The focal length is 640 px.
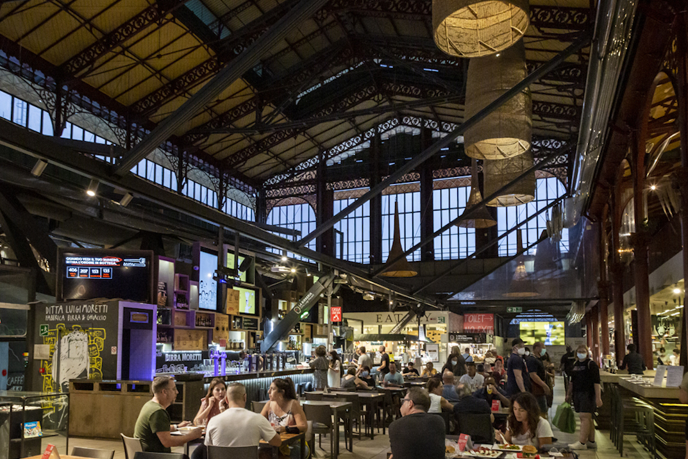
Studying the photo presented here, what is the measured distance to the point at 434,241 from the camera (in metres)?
30.1

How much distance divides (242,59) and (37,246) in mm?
7600

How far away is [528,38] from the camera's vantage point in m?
14.1

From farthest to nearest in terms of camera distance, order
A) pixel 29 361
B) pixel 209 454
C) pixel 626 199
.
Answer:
1. pixel 626 199
2. pixel 29 361
3. pixel 209 454

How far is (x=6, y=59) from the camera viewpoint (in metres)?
14.2

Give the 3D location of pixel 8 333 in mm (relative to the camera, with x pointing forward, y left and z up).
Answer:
(12670, 6769, -2103)

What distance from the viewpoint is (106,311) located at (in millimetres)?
10002

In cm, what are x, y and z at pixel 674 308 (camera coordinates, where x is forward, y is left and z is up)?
(1667, -856, -205)

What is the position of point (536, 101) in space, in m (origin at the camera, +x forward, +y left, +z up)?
(19.53, -5.86, 3.90)

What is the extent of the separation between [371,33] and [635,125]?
11.5 m

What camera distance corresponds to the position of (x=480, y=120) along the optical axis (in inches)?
289

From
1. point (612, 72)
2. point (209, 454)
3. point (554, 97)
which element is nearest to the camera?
point (209, 454)

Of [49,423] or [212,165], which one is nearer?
[49,423]

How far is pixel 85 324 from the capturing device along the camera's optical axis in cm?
1008

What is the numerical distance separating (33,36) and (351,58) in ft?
31.2

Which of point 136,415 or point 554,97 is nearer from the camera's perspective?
point 136,415

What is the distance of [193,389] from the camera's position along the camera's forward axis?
9.67 meters

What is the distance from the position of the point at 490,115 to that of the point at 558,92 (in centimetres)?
1180

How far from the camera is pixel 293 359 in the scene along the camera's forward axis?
1684cm

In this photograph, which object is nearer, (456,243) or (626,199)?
(626,199)

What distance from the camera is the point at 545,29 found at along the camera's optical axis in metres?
13.8

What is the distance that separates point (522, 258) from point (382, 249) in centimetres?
978

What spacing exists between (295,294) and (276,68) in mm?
7367
